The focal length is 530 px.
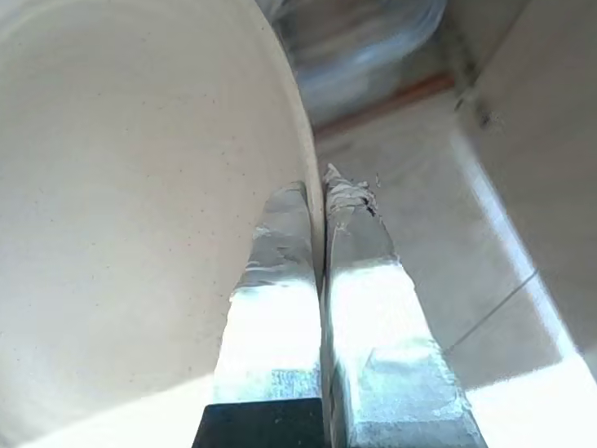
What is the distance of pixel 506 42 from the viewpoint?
0.424m

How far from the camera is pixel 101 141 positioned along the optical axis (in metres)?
0.192

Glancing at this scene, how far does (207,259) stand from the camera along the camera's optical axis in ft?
0.580

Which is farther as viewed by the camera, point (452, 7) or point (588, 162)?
point (452, 7)

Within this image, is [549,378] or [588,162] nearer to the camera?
[588,162]

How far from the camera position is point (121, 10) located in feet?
0.581

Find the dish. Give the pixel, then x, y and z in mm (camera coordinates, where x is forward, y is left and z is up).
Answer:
(59, 206), at (198, 92, 7)

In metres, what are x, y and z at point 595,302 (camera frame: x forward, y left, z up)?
(0.523, -0.289, -0.076)

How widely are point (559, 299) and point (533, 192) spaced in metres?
0.170

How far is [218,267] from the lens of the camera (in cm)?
17.5

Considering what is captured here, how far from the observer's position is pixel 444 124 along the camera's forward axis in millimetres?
736

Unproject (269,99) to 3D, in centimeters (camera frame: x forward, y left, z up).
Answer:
(15.9, 0.9, 3.7)

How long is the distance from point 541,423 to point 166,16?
0.721 metres

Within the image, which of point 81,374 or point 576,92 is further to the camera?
point 576,92

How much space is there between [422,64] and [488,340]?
372 mm

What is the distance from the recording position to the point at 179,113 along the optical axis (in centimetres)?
17.8

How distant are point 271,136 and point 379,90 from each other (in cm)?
48.2

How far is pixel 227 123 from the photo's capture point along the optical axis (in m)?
0.170
